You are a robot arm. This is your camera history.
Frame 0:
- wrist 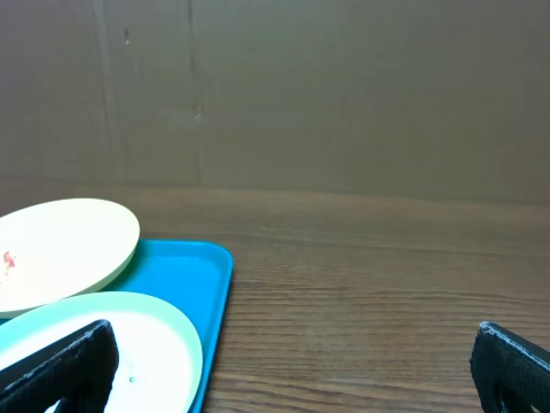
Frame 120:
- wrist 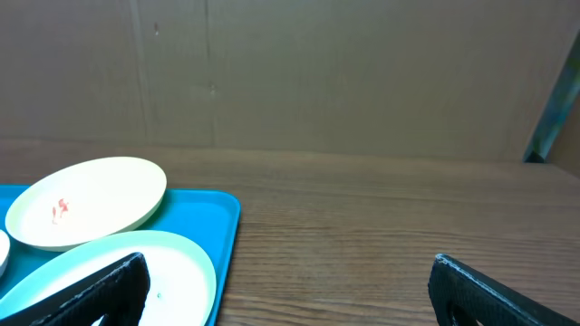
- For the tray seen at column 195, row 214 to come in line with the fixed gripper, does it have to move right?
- yes
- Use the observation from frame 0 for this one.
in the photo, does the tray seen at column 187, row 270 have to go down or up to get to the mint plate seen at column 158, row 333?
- down
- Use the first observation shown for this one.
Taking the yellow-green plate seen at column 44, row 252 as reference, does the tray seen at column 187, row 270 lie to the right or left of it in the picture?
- right
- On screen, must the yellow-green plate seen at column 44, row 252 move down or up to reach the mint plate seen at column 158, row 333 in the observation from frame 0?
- down
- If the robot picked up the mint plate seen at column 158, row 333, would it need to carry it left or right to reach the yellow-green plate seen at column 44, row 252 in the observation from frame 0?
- left
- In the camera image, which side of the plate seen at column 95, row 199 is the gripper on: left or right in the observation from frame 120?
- right
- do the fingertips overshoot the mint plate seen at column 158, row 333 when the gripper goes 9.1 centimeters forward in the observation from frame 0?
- no
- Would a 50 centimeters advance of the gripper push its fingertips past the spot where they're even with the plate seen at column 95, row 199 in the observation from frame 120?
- yes
